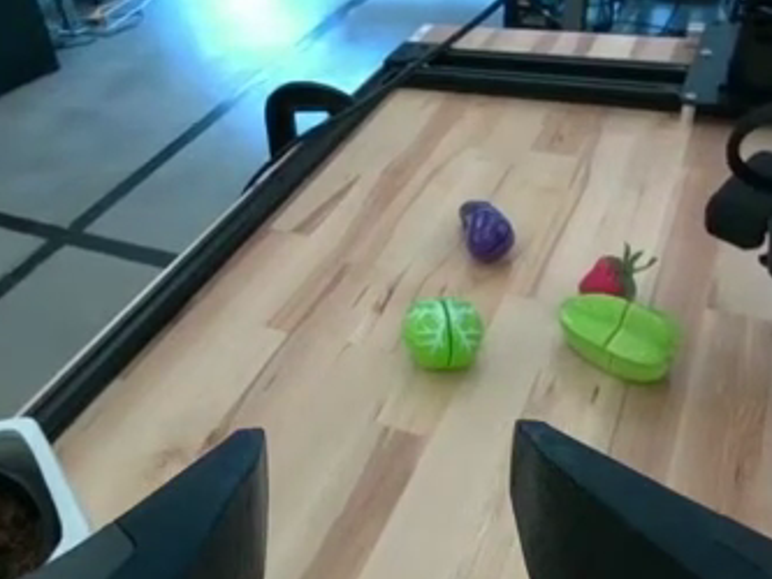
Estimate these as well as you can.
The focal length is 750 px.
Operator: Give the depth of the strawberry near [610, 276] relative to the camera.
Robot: 51.3 centimeters
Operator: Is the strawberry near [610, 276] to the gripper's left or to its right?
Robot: right
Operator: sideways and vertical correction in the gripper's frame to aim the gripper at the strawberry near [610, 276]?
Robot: 19.0 centimeters right; 8.7 centimeters down
